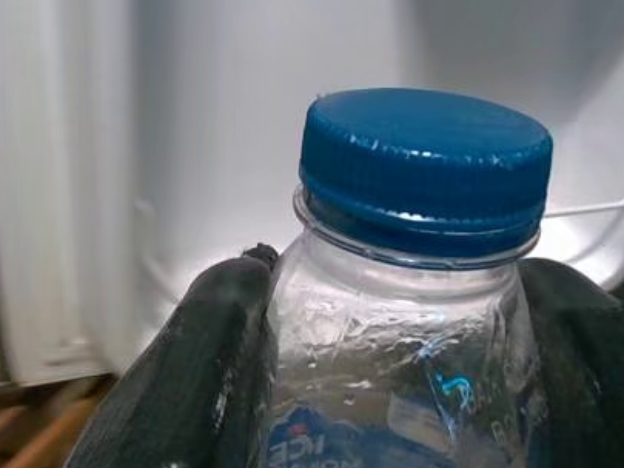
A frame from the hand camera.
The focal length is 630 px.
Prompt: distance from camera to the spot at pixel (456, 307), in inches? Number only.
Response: 3.1

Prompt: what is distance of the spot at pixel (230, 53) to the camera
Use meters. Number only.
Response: 0.290

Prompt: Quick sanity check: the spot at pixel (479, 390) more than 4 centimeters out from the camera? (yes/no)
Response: yes

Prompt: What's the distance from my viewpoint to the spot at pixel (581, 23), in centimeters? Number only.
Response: 35.6

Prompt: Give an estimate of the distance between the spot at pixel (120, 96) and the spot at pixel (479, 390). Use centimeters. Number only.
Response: 22.0

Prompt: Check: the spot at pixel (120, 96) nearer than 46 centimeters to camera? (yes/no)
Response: yes

